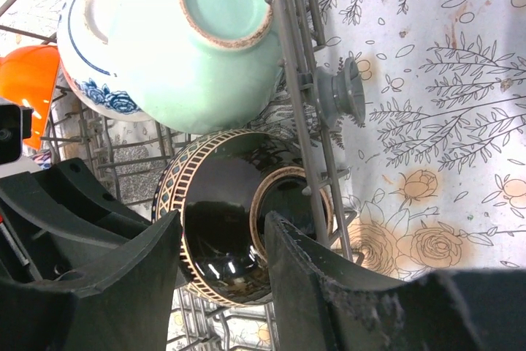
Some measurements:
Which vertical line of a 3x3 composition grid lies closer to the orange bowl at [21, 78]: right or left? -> left
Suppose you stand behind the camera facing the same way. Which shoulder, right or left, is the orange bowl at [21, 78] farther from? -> right
